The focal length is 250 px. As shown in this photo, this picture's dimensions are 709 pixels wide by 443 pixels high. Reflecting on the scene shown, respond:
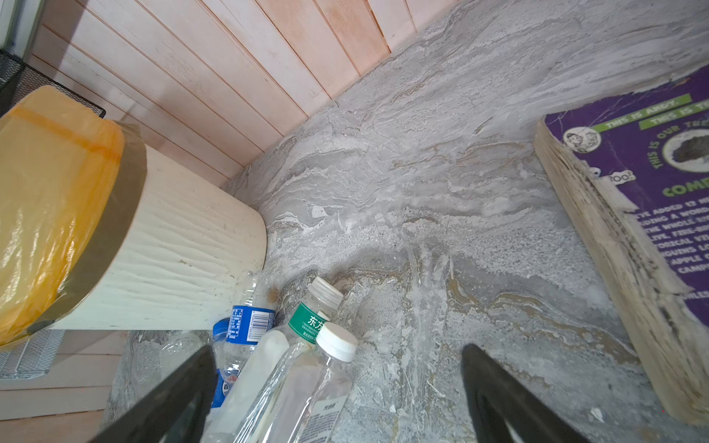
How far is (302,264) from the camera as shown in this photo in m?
0.365

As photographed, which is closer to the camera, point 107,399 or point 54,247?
point 54,247

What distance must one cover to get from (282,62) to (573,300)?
50.8 cm

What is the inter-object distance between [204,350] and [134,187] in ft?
0.893

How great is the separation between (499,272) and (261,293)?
0.275 m

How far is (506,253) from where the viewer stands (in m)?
0.217

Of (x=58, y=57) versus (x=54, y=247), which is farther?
(x=58, y=57)

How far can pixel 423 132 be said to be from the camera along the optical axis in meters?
0.318

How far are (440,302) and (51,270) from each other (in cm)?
36.2

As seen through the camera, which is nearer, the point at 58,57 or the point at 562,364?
the point at 562,364

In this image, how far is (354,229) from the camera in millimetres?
331

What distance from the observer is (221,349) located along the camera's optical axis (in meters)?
0.354

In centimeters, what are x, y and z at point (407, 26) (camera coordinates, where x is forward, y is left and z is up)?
(42.0, -12.1, 30.6)

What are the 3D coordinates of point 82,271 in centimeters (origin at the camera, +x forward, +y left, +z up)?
(24.4, 25.2, -5.0)

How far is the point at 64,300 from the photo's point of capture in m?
0.246

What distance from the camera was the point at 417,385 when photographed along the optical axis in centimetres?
22.3

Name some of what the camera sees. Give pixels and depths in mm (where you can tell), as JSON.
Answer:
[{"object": "white-capped bottle", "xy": [307, 383], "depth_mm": 223}, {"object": "purple book", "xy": [652, 192]}]

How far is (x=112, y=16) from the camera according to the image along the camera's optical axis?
385 mm
